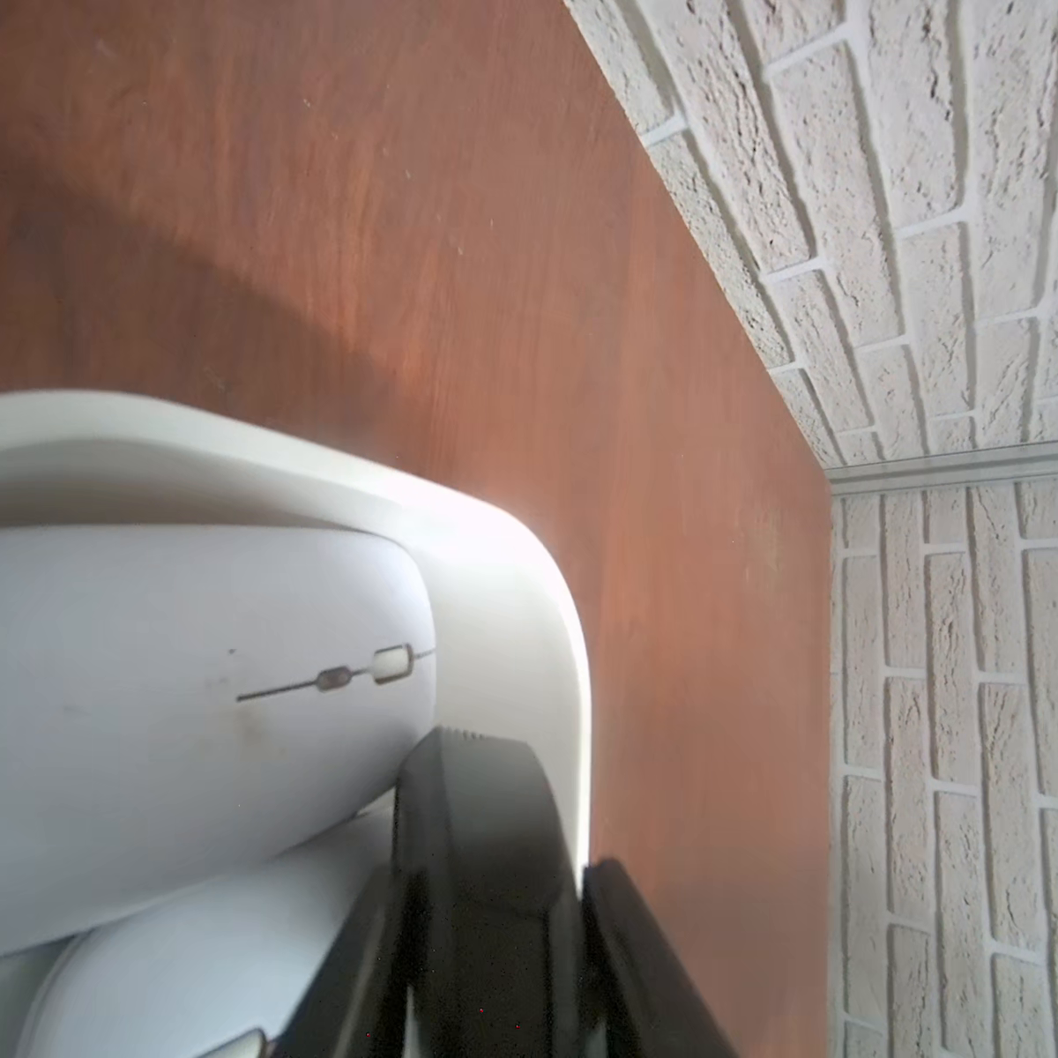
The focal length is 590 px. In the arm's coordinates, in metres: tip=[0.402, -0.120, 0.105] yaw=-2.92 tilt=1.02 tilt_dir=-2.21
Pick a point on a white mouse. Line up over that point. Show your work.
White mouse: pixel (65, 718)
Going straight down, the gripper lands at: (349, 827)
Offset right in the image ≈ -0.052 m
Offset up in the image ≈ 0.026 m
Image right, in the arm's axes = (cos(yaw), sin(yaw)) = (cos(-2.92), sin(-2.92)) = (-0.976, -0.220)
Image up, in the arm's axes = (-sin(yaw), cos(yaw)) = (0.220, -0.976)
Move = offset right · image right + offset up · image up = -0.052 · (-0.976, -0.220) + 0.026 · (0.220, -0.976) = (0.056, -0.014) m
New position = tip + move = (0.402, -0.120) + (0.056, -0.014) = (0.458, -0.134) m
Length of the move = √(0.056² + (-0.014)²) = 0.058 m
Lined up to begin with (within 0.02 m)? 0.058 ≥ 0.02, so no
